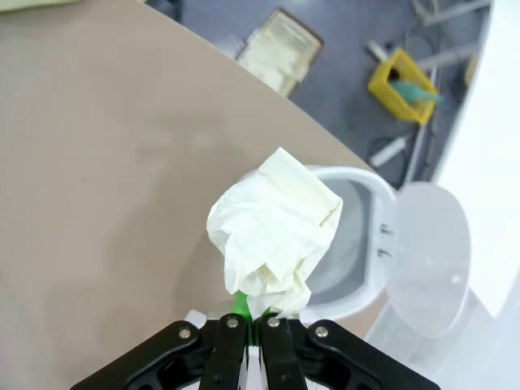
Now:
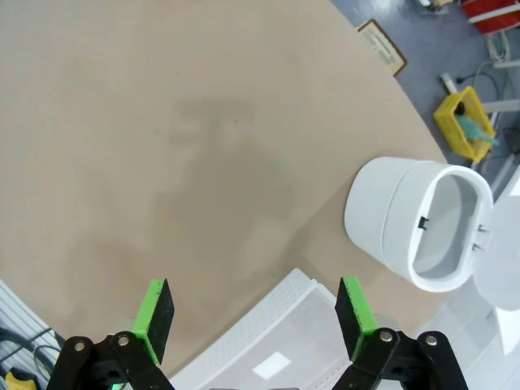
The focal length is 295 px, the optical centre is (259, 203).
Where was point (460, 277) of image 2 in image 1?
[368, 292]
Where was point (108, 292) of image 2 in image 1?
[37, 359]
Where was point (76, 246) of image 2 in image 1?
out of view
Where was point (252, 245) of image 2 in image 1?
[140, 295]
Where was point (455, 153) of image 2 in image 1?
[399, 120]
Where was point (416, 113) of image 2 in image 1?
[292, 105]
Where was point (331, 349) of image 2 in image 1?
hidden
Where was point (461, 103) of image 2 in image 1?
[394, 68]
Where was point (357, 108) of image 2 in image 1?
[213, 123]
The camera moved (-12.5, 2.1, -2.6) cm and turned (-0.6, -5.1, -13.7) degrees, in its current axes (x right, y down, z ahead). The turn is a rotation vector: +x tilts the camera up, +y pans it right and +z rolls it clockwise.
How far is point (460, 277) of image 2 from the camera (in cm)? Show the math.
Same point in image 1: (368, 292)
Lens distortion: too large to triangulate
Estimated depth: about 27.3 cm
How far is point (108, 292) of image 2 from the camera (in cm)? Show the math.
Same point in image 1: (37, 359)
Lens distortion: too large to triangulate
Estimated depth: about 33.3 cm
